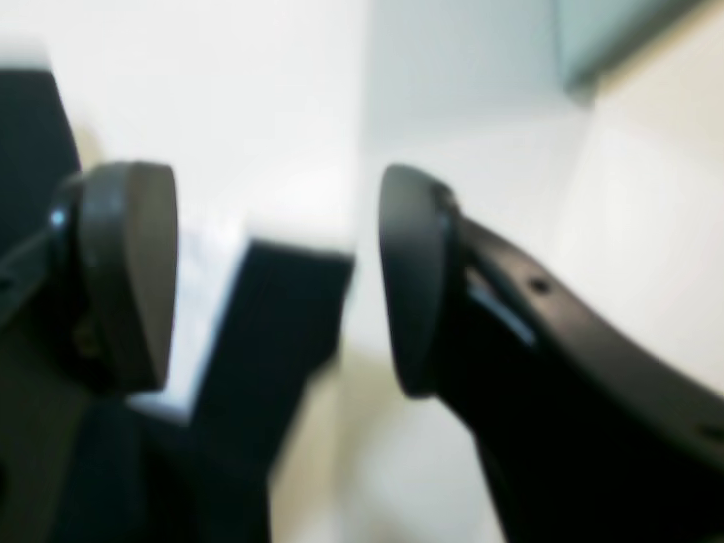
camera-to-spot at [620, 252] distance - 320 mm
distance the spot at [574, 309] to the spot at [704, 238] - 326 mm
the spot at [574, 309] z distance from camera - 78 mm
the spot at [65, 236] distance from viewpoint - 79 mm
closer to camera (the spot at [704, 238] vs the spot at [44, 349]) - The spot at [44, 349]
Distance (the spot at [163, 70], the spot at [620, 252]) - 255 mm
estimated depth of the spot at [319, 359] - 226 mm
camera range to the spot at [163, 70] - 231 mm
